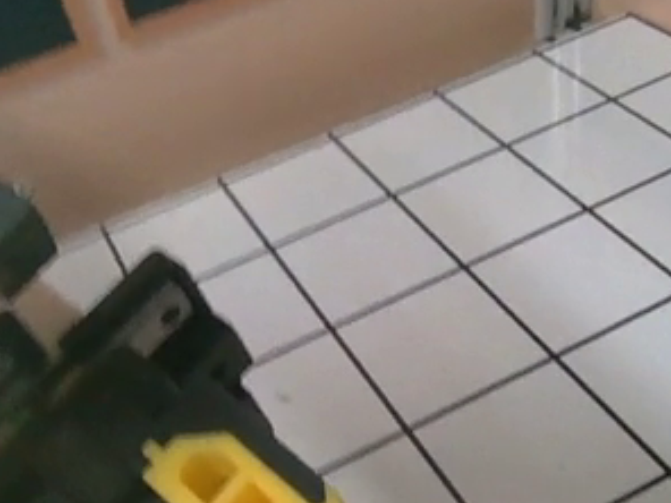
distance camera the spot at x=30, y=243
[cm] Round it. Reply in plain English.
The camera sees the spot at x=30, y=243 at a depth of 16 centimetres.
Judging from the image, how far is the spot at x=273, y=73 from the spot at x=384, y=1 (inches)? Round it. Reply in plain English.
The direct distance between the spot at x=273, y=73 and the spot at x=384, y=1 works out to 5 inches.
